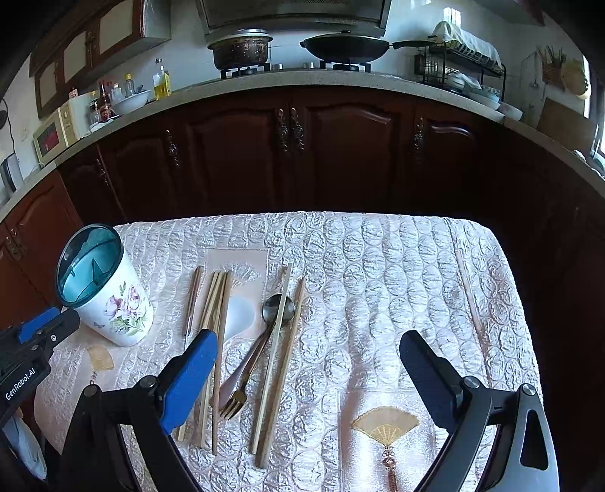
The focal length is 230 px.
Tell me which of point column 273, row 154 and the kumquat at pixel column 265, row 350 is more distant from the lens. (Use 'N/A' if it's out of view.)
N/A
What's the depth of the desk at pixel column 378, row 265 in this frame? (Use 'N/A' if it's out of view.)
313 mm
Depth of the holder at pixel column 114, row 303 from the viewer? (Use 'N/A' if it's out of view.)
201 mm
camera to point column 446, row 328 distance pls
256 mm
